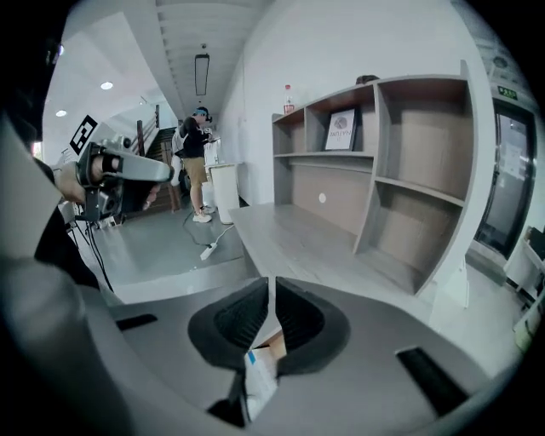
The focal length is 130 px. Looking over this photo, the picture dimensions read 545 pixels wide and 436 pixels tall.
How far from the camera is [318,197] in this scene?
0.69m

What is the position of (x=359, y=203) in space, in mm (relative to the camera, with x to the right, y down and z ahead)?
(367, -57, 475)

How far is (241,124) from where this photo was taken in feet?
5.33

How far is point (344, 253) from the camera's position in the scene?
1.374ft

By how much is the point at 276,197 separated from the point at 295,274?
24.54 inches

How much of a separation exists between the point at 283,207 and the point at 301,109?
0.58m

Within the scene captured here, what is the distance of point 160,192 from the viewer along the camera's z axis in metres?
2.28

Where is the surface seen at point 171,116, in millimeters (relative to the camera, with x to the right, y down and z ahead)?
(-3056, -3073, 2719)

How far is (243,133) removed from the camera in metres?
1.60

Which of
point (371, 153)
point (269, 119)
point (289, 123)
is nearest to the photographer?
point (371, 153)

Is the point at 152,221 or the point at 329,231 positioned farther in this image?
the point at 152,221

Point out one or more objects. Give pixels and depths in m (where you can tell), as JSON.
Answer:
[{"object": "drawer", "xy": [274, 345]}, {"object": "person", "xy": [197, 163], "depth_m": 1.548}]

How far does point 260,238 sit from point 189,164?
1.66 m

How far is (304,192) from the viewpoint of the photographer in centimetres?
78.5

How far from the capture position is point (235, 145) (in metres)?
2.11

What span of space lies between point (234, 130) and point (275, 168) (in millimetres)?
1796

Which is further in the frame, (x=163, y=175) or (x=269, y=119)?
(x=269, y=119)

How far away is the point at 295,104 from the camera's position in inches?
24.10
